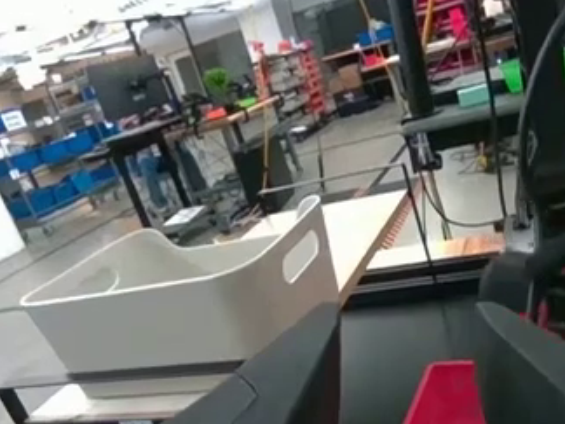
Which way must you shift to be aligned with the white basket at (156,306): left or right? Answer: left
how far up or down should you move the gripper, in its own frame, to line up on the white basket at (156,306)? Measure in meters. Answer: down by 0.10
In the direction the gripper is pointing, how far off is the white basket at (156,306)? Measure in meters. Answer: 0.20
